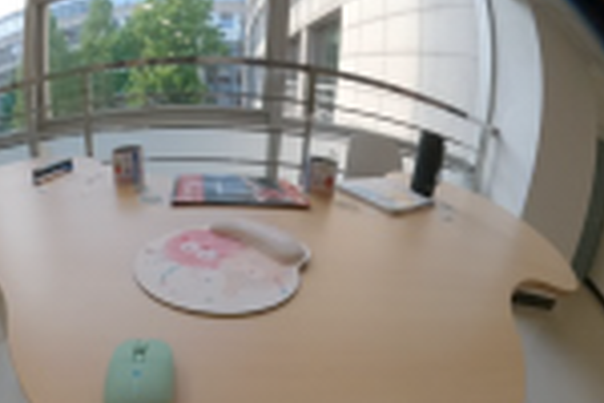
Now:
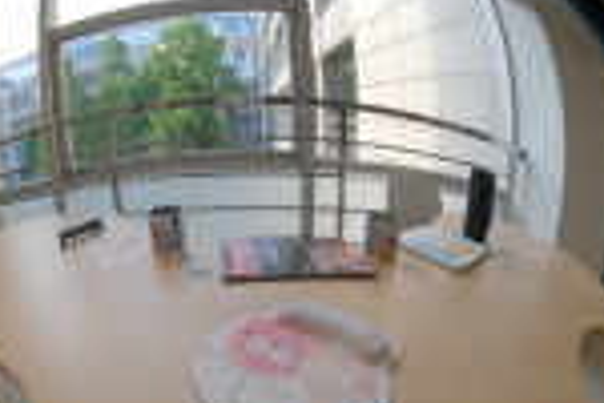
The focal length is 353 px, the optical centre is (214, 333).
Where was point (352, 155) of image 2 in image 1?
[323, 117]
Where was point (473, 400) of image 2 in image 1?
[379, 302]
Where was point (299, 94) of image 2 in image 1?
[271, 57]
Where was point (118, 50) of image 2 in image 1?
[103, 8]
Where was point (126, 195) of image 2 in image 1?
[98, 144]
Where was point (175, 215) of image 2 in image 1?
[135, 153]
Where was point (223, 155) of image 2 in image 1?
[194, 109]
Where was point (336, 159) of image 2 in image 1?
[303, 119]
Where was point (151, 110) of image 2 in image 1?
[130, 66]
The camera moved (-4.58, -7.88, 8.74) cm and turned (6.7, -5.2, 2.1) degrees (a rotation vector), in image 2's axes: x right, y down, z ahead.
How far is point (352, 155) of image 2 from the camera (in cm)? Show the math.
In image 1: (323, 117)
Lens distortion: too large to triangulate
Depth by eye ≈ 175.3 cm
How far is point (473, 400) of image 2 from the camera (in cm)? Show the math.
In image 1: (379, 302)
Lens distortion: too large to triangulate
Depth by eye ≈ 32.0 cm
